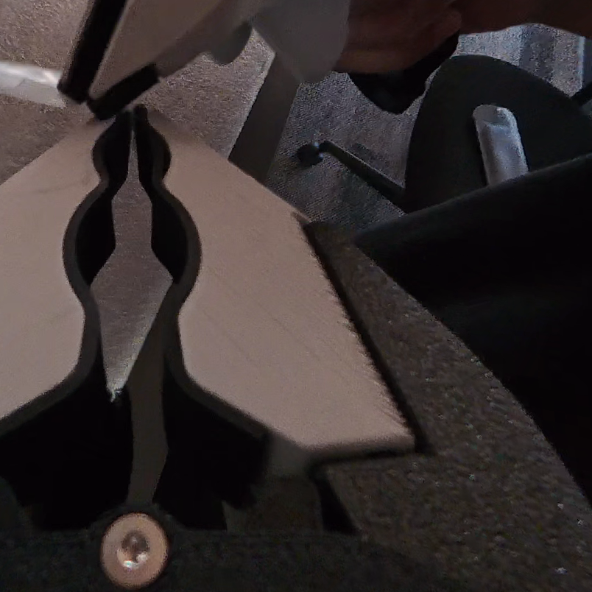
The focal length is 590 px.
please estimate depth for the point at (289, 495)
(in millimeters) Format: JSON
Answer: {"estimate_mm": 66}
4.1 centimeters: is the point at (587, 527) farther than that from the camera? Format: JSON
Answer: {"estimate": true}
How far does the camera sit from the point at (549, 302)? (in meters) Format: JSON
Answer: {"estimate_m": 0.244}
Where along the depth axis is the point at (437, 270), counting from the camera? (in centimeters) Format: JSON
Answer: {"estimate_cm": 28.6}
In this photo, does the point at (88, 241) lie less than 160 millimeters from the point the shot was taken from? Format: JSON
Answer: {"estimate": true}
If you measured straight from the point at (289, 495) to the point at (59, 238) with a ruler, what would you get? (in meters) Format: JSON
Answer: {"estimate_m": 0.048}
